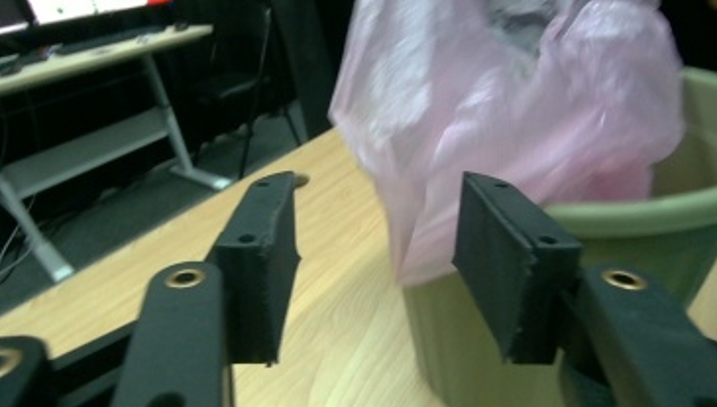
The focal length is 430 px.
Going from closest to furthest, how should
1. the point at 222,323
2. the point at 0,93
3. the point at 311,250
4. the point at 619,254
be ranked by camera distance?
the point at 222,323 → the point at 619,254 → the point at 311,250 → the point at 0,93

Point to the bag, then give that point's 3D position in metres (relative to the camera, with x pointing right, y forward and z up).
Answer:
(515, 115), at (0.067, 0.183, 0.038)

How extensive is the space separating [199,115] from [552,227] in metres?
2.61

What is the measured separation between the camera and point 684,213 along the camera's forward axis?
0.543ft

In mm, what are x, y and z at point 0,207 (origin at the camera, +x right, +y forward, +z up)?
(-1571, 1804, -17)

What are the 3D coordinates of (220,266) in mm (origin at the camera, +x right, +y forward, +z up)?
(-25, 76, -11)

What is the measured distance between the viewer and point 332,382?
1.111ft

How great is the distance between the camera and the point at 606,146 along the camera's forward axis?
0.18 meters

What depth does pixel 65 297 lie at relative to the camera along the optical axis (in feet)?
1.55

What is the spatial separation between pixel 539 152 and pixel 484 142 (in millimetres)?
24

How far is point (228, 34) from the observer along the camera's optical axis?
228.7 centimetres

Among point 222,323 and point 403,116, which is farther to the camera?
point 403,116

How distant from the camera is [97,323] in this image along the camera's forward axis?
1.404 feet

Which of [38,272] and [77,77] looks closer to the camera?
[38,272]

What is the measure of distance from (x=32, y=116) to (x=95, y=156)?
30.3 cm

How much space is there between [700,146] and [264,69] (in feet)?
6.76

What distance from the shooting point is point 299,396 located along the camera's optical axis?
1.089 ft

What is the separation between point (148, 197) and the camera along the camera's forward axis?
6.976 feet
